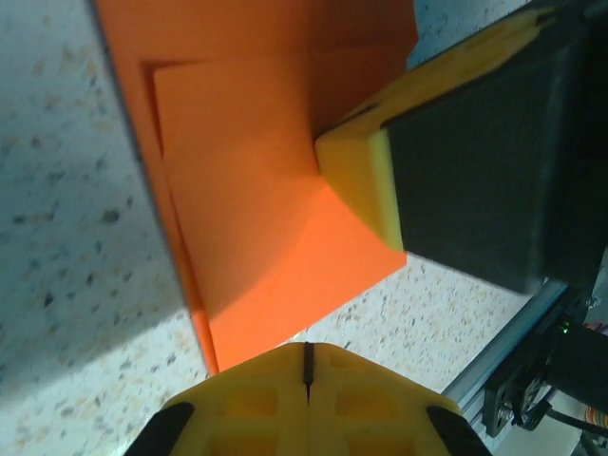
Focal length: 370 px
Input: How far is the paper near x=256, y=189 away from the aluminium rail near x=492, y=353?
A: 0.105 m
B: 0.067 m
C: 0.259 m
D: 0.165 m
Output: C
Input: How distant is pixel x=337, y=48 from pixel x=186, y=43?
A: 0.047 m
B: 0.023 m
Output: A
Input: Report the depth value at pixel x=337, y=48.
A: 0.040 m
B: 0.112 m
C: 0.067 m
D: 0.024 m
Output: B
Input: quick check: pixel x=186, y=43 or the aluminium rail near x=492, y=353 closer to cam?
A: pixel x=186, y=43
B: the aluminium rail near x=492, y=353
Output: A
